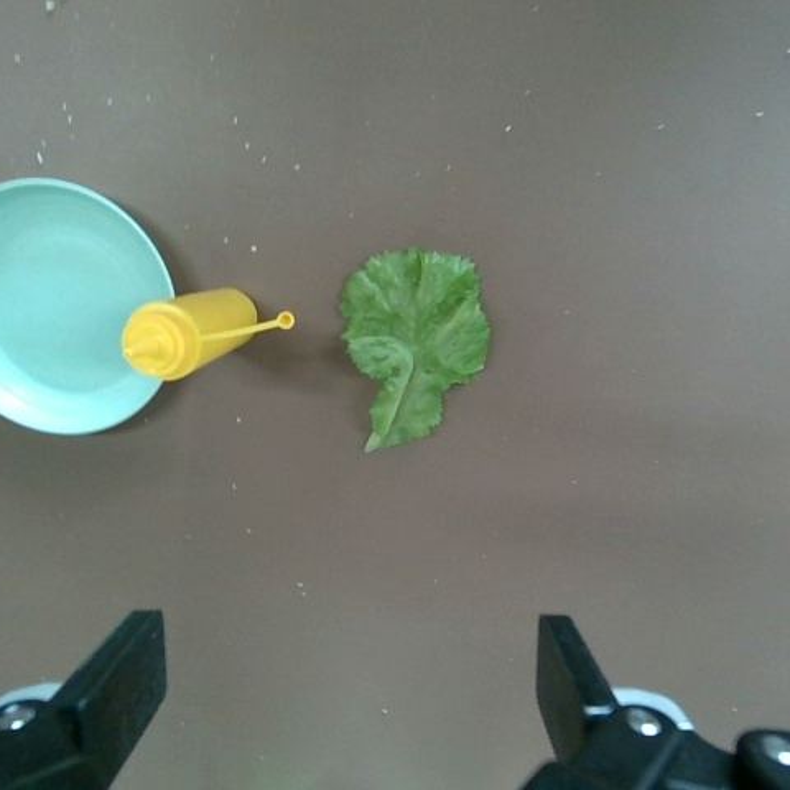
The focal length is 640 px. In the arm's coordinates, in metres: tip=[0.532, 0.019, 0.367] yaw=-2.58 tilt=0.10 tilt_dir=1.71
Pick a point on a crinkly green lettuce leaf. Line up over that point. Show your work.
Crinkly green lettuce leaf: at (412, 344)
Where the gripper would land: (398, 383)
Offset right in the image ≈ 0.012 m
Offset up in the image ≈ 0.030 m
Image right, in the arm's axes = (cos(yaw), sin(yaw)) = (cos(-2.58), sin(-2.58)) = (-0.846, -0.533)
Image up, in the arm's axes = (-sin(yaw), cos(yaw)) = (0.533, -0.846)
Move = offset right × image right + offset up × image up = 0.012 × (-0.846, -0.533) + 0.030 × (0.533, -0.846) = (0.006, -0.032) m
Goal = tip + move = (0.532, 0.019) + (0.006, -0.032) = (0.538, -0.013) m
Length of the move = √(0.006² + (-0.032)²) = 0.033 m
Lined up before the move (within 0.02 m)? 0.033 ≥ 0.02, so no
